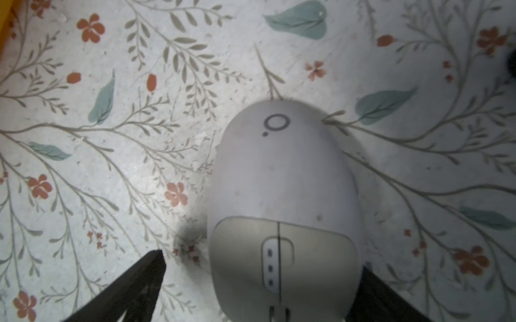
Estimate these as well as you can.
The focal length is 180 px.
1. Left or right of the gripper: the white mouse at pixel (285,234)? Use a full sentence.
Relative to the end effector, the white mouse at pixel (285,234) falls on the right.
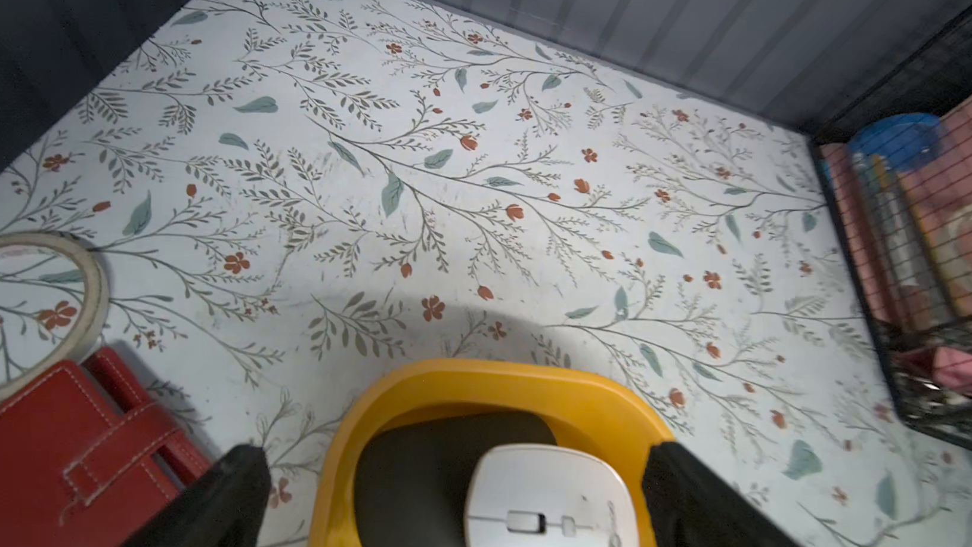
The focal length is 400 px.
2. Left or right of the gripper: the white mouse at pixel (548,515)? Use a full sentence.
Relative to the end effector, the white mouse at pixel (548,515) falls on the right.
